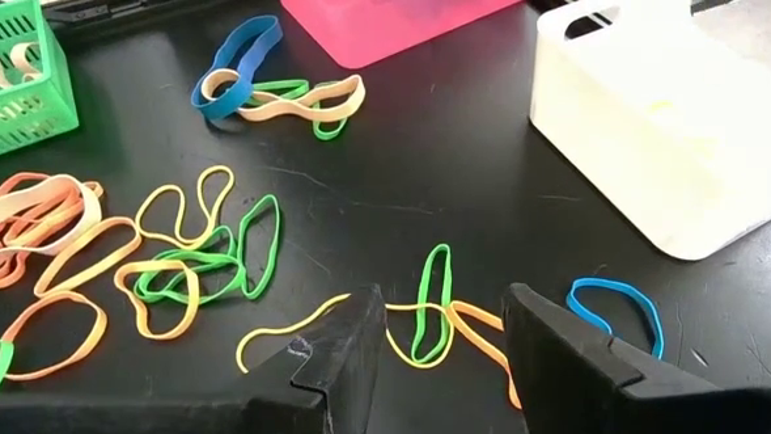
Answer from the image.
**Question:** Which side of the fingers is the bright green basket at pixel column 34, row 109 on, and how far over?
**Answer:** Left 318 millimetres.

**Question:** How far are the fingers' ends from the strap at pixel column 261, row 30?
**Answer:** Approximately 435 millimetres.

